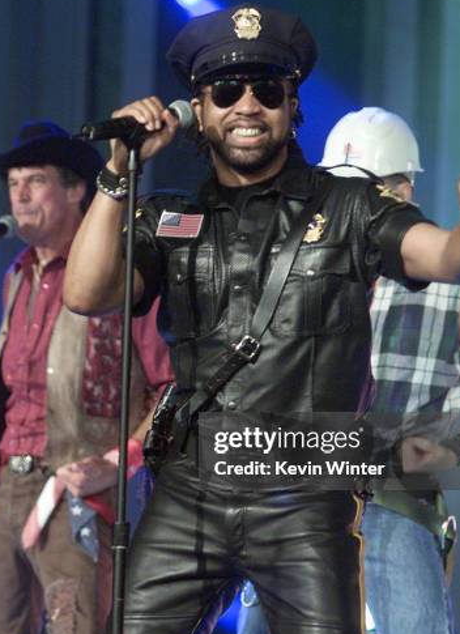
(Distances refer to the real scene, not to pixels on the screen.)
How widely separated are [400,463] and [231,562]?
943 mm

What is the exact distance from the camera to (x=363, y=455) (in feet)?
21.5

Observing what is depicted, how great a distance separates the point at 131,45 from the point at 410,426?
6.61 m

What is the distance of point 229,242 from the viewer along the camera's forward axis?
22.4 feet

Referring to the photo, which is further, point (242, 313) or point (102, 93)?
point (102, 93)

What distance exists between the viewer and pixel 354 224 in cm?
667

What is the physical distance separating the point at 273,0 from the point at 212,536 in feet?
26.9

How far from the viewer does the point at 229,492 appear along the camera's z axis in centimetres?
639

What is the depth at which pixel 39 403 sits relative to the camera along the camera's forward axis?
10.0 m

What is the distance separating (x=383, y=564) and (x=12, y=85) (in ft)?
19.7

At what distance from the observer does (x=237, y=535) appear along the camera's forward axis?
634 cm

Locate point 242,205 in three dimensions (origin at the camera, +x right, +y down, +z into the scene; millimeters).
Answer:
(31, -278, 6867)

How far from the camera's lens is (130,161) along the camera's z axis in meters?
6.49

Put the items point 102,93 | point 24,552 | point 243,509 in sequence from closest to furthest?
point 243,509, point 24,552, point 102,93

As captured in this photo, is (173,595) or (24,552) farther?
(24,552)

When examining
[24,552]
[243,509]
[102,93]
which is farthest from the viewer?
[102,93]

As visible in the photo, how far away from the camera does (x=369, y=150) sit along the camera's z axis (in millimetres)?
9546

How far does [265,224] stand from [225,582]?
0.92 m

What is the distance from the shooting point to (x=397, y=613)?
26.6ft

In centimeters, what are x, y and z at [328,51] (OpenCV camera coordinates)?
(53, -143, 1484)

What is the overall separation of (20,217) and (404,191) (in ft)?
5.66

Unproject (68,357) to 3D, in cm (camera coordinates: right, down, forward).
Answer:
(-58, 15, 995)

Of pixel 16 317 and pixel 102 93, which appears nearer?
pixel 16 317
